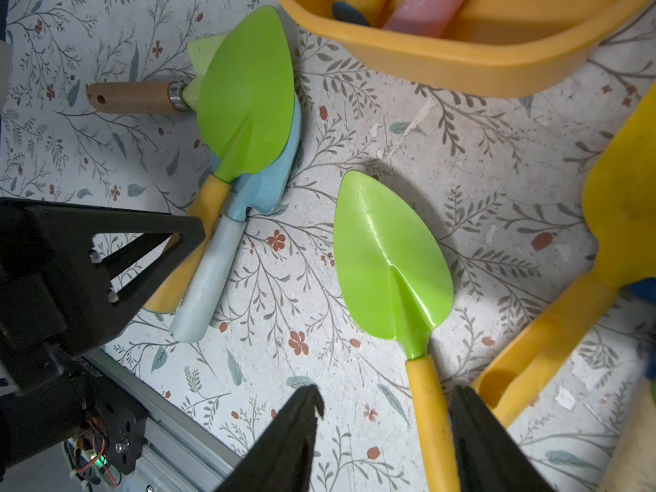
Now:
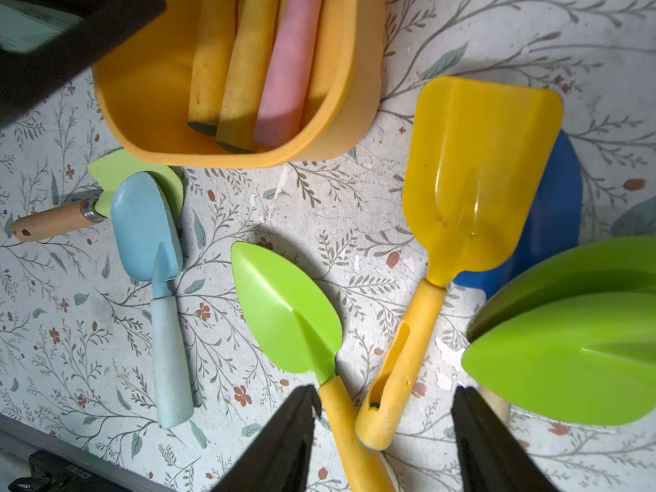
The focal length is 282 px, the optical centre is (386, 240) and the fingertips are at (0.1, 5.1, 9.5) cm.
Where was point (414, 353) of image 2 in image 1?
[557, 357]
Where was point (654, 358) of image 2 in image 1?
out of view
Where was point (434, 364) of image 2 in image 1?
[558, 375]
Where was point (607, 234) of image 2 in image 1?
out of view
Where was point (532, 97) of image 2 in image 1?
out of view
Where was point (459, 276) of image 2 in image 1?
[640, 283]
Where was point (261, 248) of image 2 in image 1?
[382, 186]
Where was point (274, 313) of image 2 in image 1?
[368, 263]
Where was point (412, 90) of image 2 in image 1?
[638, 42]
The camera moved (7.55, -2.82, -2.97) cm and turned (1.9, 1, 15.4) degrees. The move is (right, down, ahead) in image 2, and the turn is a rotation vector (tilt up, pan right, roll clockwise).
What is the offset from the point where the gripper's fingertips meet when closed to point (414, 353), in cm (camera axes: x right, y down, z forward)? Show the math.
Match in image 1: (557, 357)
Lens distortion: small
With the camera's turn undone = (557, 357) rotated by (-1.9, -1, -15.4) degrees = (578, 317)
Parallax in x = 578 − 414 = 164 px
Pixels from centre = 578 − 386 = 192 px
Depth = (focal length × move right − pixels from centre × move ahead) / parallax = (282 × 7.55 − 192 × (-2.97)) / 164 = (2129.1 − (-570.24)) / 164 = 2699.34 / 164 = 16.5 cm
Right of the camera ≈ 1.6 cm
Down from the camera ≈ 6.1 cm
From the fingertips = (right, down, depth) − fingertips = (1.6, 6.1, 16.5) − (0.1, 5.1, 9.5) = (1.5, 1.0, 7.0) cm
Is that point where the fingertips would close? no
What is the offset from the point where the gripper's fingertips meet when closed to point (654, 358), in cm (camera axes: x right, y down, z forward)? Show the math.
Match in image 1: out of view, so can't triangulate
Depth ≈ 13.3 cm
Right of the camera ≈ 12.7 cm
Down from the camera ≈ 5.2 cm
From the fingertips = (right, down, depth) − fingertips = (12.7, 5.2, 13.3) − (0.1, 5.1, 9.5) = (12.6, 0.1, 3.8) cm
Is that point where the fingertips would close? no
